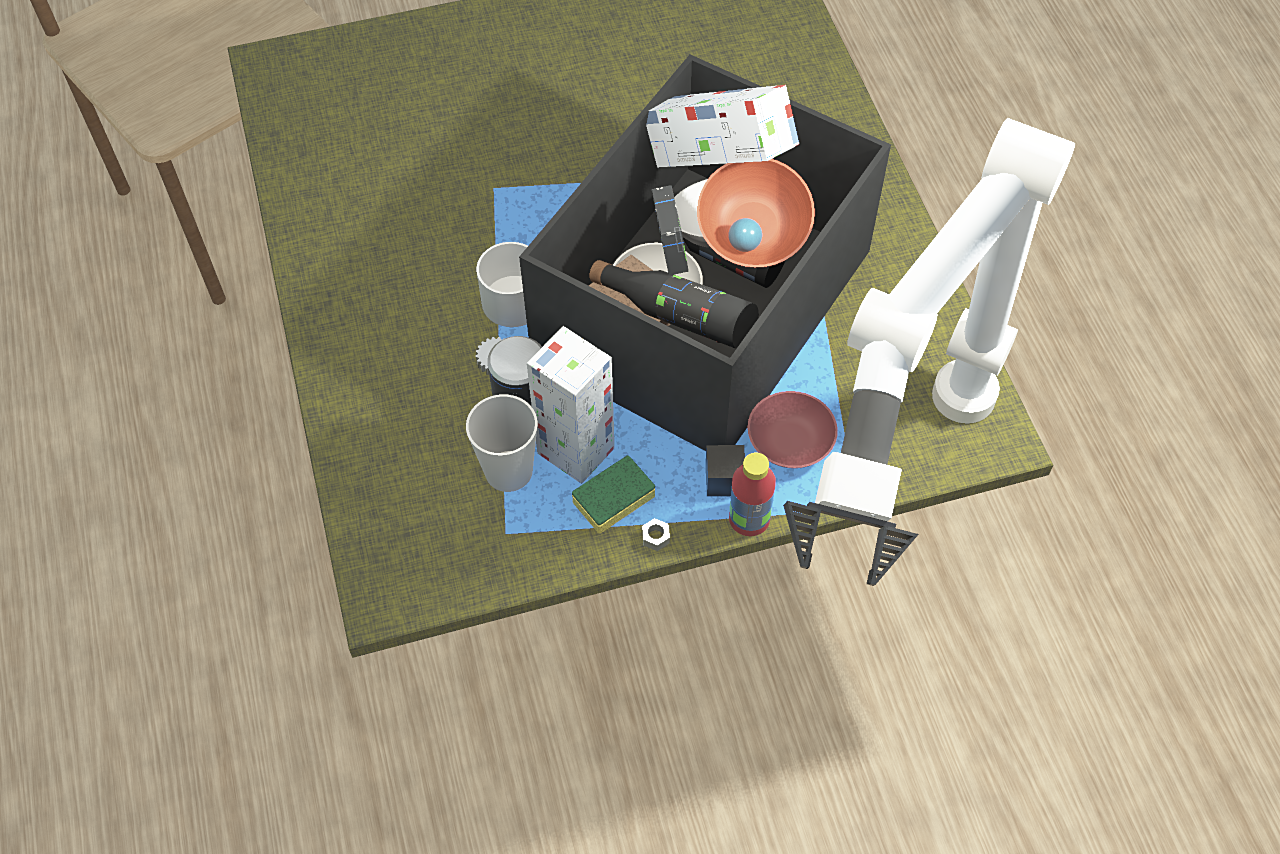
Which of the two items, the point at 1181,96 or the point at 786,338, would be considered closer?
the point at 786,338

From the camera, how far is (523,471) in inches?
74.16

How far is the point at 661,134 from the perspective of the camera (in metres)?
1.967

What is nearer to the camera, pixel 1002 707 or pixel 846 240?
pixel 846 240

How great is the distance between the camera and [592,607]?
2.745m

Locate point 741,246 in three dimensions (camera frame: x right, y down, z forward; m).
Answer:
(0.127, -0.227, 1.903)

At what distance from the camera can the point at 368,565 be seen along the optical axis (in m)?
1.869

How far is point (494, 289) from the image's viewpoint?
6.835ft

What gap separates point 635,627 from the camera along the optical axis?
2.725m

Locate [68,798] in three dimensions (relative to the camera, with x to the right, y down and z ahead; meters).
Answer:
(-0.966, 0.628, 2.564)

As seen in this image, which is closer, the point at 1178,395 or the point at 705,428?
the point at 705,428

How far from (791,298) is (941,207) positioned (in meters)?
1.481

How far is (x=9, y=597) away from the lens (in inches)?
108.63

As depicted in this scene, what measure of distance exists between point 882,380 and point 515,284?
76.2 centimetres

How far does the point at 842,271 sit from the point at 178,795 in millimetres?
1444

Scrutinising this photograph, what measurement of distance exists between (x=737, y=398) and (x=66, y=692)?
4.843ft

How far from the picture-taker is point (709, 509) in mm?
1908
